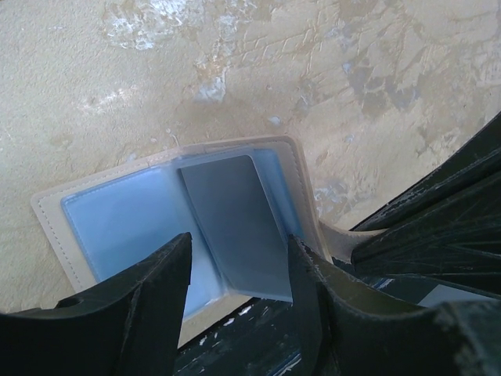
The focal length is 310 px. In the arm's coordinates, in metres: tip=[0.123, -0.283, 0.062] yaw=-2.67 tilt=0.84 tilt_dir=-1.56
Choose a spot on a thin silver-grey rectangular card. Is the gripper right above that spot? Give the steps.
Thin silver-grey rectangular card: at (235, 227)
Where the gripper would land: (218, 228)
Offset right in the picture ≈ 0.006 m
Offset up in the picture ≈ 0.003 m
Picture right, in the arm's axes = (cos(yaw), sin(yaw)) = (cos(-2.67), sin(-2.67)) = (-0.891, -0.454)
Picture up, in the arm's axes = (-sin(yaw), cos(yaw)) = (0.454, -0.891)
Move = offset right × picture right + offset up × picture up = 0.006 × (-0.891, -0.454) + 0.003 × (0.454, -0.891) = (-0.004, -0.005) m
New position = tip + move = (0.123, -0.283) + (-0.004, -0.005) = (0.119, -0.288) m
Length of the move = √((-0.004)² + (-0.005)²) = 0.006 m
Lined up (within 0.02 m)? 0.006 < 0.02, so yes
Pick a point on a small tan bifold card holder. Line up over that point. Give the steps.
Small tan bifold card holder: at (117, 227)
Where the gripper would land: (218, 228)
Offset right in the picture ≈ -0.052 m
Offset up in the picture ≈ 0.002 m
Picture right, in the arm's axes = (cos(yaw), sin(yaw)) = (cos(-2.67), sin(-2.67)) = (-0.891, -0.454)
Picture up, in the arm's axes = (-sin(yaw), cos(yaw)) = (0.454, -0.891)
Move = offset right × picture right + offset up × picture up = -0.052 × (-0.891, -0.454) + 0.002 × (0.454, -0.891) = (0.047, 0.022) m
New position = tip + move = (0.123, -0.283) + (0.047, 0.022) = (0.170, -0.261) m
Length of the move = √(0.047² + 0.022²) = 0.052 m
Already lined up (within 0.02 m)? 0.052 ≥ 0.02, so no
